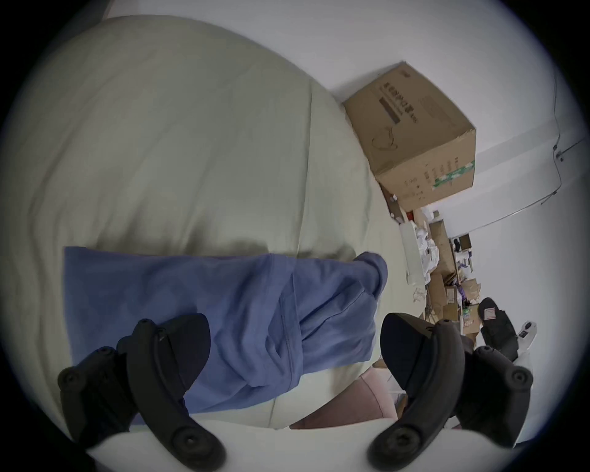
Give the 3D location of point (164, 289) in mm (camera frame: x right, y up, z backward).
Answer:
(-92, -37, -98)

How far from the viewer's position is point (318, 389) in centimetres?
18.8

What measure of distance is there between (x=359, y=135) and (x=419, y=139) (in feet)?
1.007

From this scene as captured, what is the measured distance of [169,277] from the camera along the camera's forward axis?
104 millimetres

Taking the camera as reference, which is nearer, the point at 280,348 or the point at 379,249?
the point at 280,348

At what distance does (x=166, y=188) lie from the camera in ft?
0.462

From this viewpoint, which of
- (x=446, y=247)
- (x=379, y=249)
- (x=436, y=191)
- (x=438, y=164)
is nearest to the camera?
(x=379, y=249)

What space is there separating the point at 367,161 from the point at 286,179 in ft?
1.847

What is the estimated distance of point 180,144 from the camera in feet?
0.521

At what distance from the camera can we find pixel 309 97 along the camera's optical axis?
1.586ft

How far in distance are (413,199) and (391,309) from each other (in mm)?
691

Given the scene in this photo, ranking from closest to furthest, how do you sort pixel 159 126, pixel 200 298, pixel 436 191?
pixel 200 298, pixel 159 126, pixel 436 191

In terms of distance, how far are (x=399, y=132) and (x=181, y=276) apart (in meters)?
0.842

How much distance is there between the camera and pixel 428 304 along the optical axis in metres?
1.051

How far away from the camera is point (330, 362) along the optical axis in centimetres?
18.8

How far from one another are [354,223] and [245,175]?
0.259 metres

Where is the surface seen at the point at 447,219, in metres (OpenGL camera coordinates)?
(2.200, 0.253, -1.897)

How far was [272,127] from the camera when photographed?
28.2cm

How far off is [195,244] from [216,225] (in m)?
0.030

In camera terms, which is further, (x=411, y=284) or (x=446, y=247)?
(x=446, y=247)

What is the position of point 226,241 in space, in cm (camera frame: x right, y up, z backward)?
(-7.1, -0.5, -17.2)

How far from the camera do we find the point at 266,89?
31.9 cm
